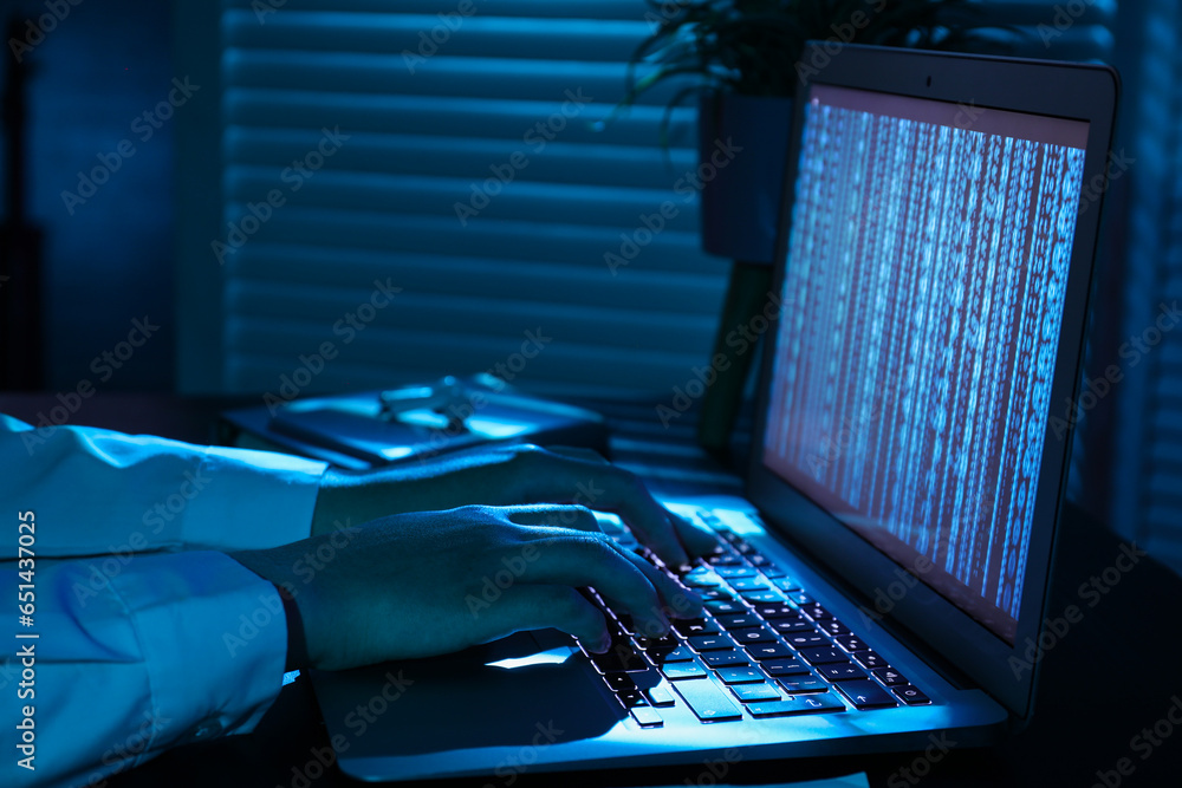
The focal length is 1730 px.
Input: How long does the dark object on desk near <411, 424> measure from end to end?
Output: 23.9 cm
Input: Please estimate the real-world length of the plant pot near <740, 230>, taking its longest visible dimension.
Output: 23.6 cm
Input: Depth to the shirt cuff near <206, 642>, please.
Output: 70.9 cm
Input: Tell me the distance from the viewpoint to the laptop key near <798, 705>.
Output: 72.1 cm
